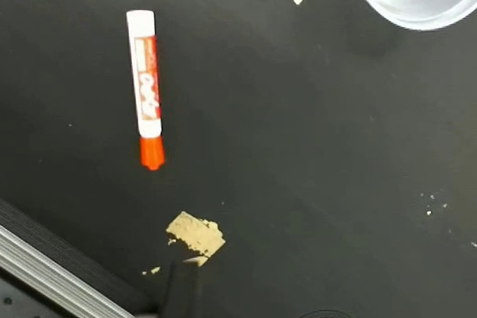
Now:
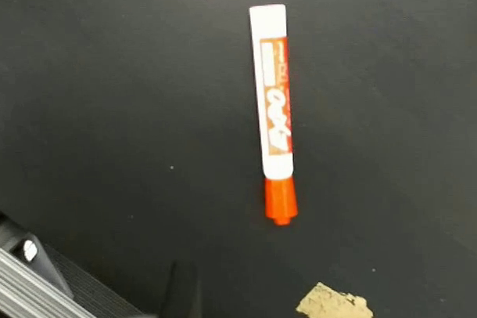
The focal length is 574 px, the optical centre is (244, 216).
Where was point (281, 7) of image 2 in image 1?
[150, 13]
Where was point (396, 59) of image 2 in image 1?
[236, 52]
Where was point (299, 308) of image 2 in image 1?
[169, 229]
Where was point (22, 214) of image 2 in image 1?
out of view
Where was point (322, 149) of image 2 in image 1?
[183, 115]
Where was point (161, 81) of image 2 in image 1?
[60, 60]
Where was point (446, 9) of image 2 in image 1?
[271, 18]
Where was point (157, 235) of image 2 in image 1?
[59, 175]
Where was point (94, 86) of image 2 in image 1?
[7, 62]
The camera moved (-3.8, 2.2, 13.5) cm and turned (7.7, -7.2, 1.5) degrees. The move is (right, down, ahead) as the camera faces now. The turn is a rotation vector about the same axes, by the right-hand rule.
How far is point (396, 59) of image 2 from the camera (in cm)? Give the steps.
Same point in image 1: (236, 52)
Lens distortion: small
With the camera's turn undone = (236, 52) rotated by (-7.7, 7.2, -1.5) degrees = (304, 132)
Shift in x = 304 − 396 = -92 px
Pixels from centre = 304 − 244 = 60 px
Depth = (focal length × move right − pixels from centre × move ahead) ÷ shift = (574 × (-3.8) − 60 × 13.5) ÷ (-92) = (-2181.2 − 810) ÷ (-92) = -2991.2 ÷ (-92) = 32.5 cm
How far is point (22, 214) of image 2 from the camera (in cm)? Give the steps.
Same point in image 1: out of view, so can't triangulate
Depth ≈ 34.5 cm
